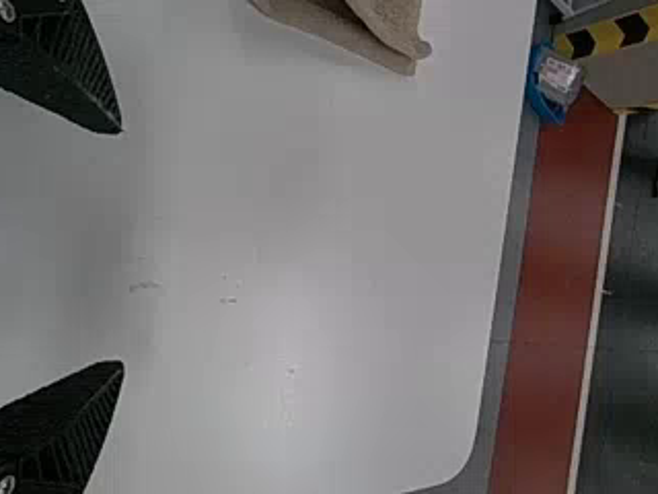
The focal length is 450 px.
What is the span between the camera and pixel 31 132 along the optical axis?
0.183 m

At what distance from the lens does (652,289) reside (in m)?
3.213

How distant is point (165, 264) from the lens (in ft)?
0.737

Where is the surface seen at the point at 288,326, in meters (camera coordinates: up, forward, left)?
(-0.049, 0.277, 0.025)

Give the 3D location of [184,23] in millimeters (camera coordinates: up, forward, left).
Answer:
(114, 223, 74)

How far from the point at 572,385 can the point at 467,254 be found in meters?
2.485

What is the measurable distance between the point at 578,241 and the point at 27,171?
2.642 metres

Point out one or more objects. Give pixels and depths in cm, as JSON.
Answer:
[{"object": "towel", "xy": [352, 31], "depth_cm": 27.8}, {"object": "blue bin", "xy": [550, 87], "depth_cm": 192.4}]

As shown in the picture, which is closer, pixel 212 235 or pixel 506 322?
pixel 212 235

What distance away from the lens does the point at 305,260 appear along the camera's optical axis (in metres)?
0.282

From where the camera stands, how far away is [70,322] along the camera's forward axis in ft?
0.648

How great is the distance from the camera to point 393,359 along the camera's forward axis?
34.0 cm

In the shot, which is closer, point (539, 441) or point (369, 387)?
point (369, 387)

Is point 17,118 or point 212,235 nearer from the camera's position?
point 17,118

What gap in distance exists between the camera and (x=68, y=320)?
0.197 meters

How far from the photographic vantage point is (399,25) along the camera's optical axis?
301 mm

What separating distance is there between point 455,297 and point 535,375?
208.5cm

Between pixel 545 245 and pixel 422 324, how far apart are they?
2052mm
